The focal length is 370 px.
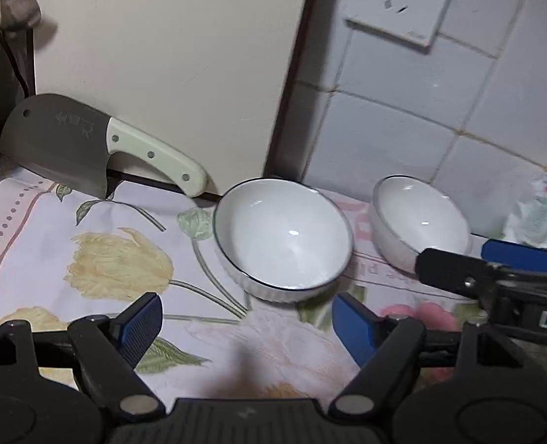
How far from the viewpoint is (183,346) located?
0.276 m

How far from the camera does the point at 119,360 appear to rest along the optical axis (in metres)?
0.074

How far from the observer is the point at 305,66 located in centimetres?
33.4

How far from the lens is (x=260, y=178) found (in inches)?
14.33

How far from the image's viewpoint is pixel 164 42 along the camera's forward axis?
0.285 m

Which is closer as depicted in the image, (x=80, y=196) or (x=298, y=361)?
(x=298, y=361)

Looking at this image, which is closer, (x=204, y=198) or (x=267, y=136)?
(x=267, y=136)

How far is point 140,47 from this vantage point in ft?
0.946

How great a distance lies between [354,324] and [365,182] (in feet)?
1.067

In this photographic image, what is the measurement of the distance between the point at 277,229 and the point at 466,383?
11.34 inches

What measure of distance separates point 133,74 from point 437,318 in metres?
0.386

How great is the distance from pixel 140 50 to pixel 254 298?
0.247 m

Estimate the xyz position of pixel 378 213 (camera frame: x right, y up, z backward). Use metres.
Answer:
(0.101, 0.008, -0.344)

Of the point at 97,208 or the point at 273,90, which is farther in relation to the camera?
the point at 97,208

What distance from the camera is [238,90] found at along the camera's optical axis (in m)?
0.309

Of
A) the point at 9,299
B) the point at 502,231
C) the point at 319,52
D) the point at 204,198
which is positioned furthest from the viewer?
the point at 502,231

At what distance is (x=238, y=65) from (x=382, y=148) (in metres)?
0.188

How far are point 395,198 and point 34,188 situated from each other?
0.396 metres

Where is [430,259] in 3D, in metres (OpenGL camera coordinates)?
(0.084, -0.020, -0.184)

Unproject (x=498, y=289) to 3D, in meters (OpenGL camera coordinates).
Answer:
(0.094, -0.028, -0.130)

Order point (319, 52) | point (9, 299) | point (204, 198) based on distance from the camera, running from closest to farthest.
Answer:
point (9, 299) < point (319, 52) < point (204, 198)

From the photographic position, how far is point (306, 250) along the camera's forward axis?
0.342 meters

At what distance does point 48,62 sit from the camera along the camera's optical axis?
0.975 feet
